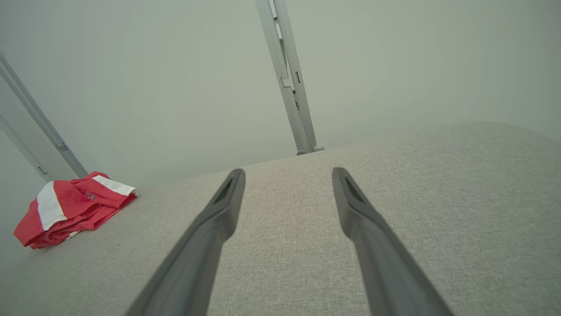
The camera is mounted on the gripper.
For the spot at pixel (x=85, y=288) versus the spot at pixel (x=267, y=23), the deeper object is the spot at pixel (x=267, y=23).
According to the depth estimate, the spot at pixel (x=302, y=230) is 27.7 cm from the camera.
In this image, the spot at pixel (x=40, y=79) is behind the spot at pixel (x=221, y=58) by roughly 10.6 cm.
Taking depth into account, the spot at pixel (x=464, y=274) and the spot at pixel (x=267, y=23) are 67.7 cm apart.
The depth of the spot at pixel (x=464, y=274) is 18.7 cm.
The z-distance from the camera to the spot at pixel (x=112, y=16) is 64.4 cm.
